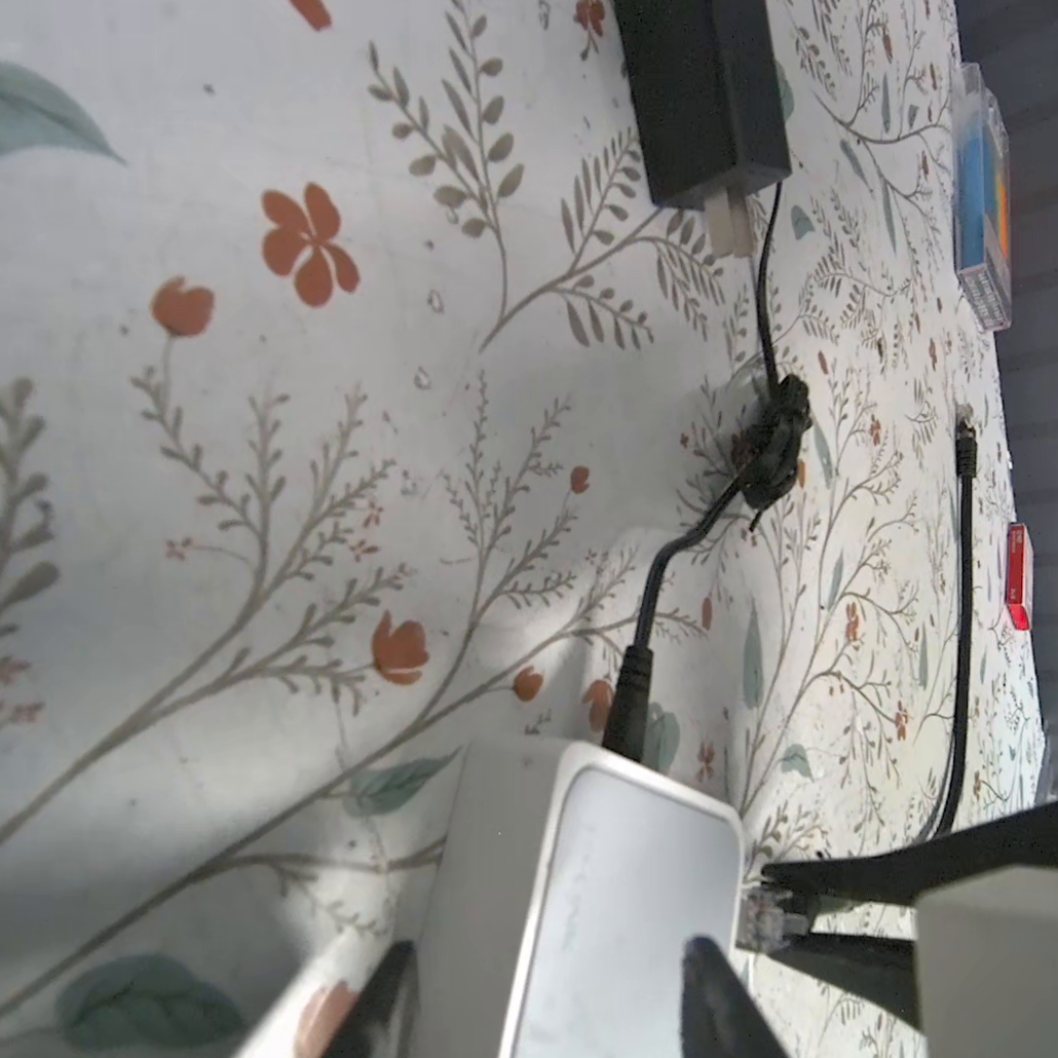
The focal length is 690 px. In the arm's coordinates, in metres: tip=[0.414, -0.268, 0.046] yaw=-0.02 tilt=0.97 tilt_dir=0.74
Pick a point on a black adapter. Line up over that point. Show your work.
Black adapter: pixel (688, 12)
Spot straight below the gripper: (486, 962)
Gap right in the image ~ 0.053 m
Gap up in the image ~ 0.184 m
Image right, in the arm's axes = (cos(yaw), sin(yaw)) = (cos(-0.02), sin(-0.02)) = (1.000, -0.020)
Image up, in the arm's axes = (-sin(yaw), cos(yaw)) = (0.020, 1.000)
Move = gap right * image right + gap up * image up = 0.053 * (1.000, -0.020) + 0.184 * (0.020, 1.000) = (0.057, 0.183) m
New position = tip + move = (0.414, -0.268) + (0.057, 0.183) = (0.471, -0.085) m
Distance to move = sqrt(0.057**2 + 0.183**2) = 0.192 m
Lined up before the move (within 0.02 m)? 0.192 >= 0.02, so no
